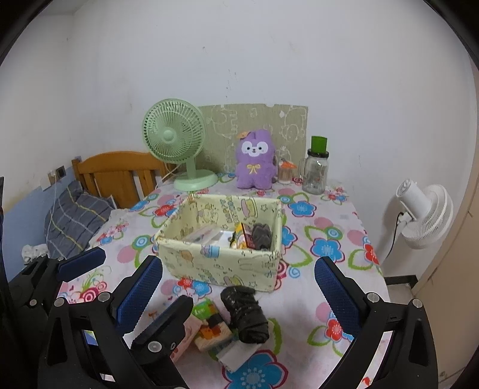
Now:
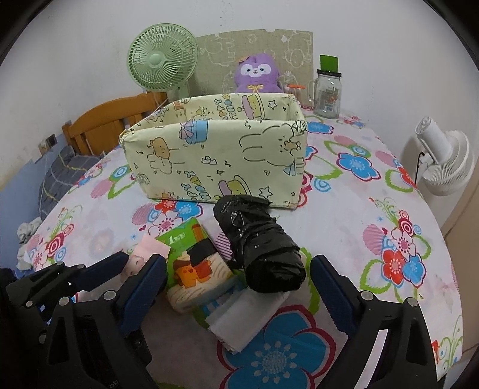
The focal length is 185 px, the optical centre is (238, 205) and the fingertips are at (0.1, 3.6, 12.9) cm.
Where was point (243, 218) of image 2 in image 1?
[238, 303]
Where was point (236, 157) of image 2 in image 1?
[235, 267]
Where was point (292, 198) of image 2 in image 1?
[269, 287]
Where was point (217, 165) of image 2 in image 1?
[223, 269]
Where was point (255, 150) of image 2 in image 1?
[247, 265]
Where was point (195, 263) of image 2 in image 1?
[211, 326]
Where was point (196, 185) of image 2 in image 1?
[208, 276]
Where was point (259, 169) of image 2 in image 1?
[249, 273]
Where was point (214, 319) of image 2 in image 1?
[221, 356]
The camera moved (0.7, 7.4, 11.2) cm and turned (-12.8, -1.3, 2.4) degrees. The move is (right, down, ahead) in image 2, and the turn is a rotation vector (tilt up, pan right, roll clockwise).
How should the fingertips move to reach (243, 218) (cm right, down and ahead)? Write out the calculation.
Same point in image 1: (238, 303)
Lens distortion: too large to triangulate
Estimated depth ≈ 15.1 cm
Right of the camera = (x - centre x) * depth / focal length = (243 - 238) * 15.1 / 185 = 0.4 cm
Down from the camera = (y - centre y) * depth / focal length = (218 - 205) * 15.1 / 185 = 1.1 cm
Offset = (right, down, depth) - fingertips = (0.4, 1.1, 15.1) - (0.1, 3.6, 12.9) = (0.3, -2.5, 2.2) cm
Would closing now pinch that exact spot? no
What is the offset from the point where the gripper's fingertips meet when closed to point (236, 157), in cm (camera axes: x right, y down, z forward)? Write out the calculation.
Same point in image 1: (235, 267)
Lens distortion: too large to triangulate
Estimated depth ≈ 16.0 cm
Right of the camera = (x - centre x) * depth / focal length = (236 - 238) * 16.0 / 185 = -0.2 cm
Down from the camera = (y - centre y) * depth / focal length = (157 - 205) * 16.0 / 185 = -4.2 cm
Offset = (right, down, depth) - fingertips = (-0.2, -4.2, 16.0) - (0.1, 3.6, 12.9) = (-0.3, -7.8, 3.1) cm
Would closing now pinch that exact spot? no
